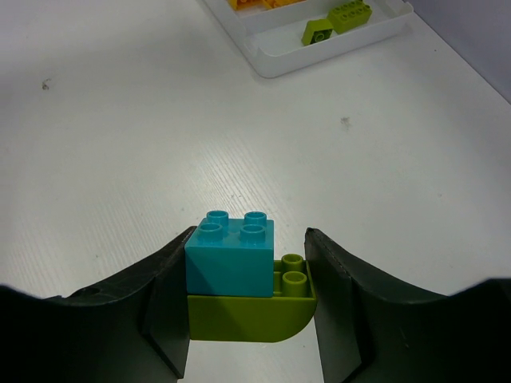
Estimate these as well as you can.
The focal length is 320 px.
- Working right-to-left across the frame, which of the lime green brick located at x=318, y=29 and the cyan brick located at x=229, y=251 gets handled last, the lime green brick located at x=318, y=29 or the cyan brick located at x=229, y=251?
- The cyan brick.
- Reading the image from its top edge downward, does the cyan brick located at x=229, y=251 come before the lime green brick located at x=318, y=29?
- No.
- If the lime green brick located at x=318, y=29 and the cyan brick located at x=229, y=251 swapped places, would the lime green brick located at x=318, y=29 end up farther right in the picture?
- No.
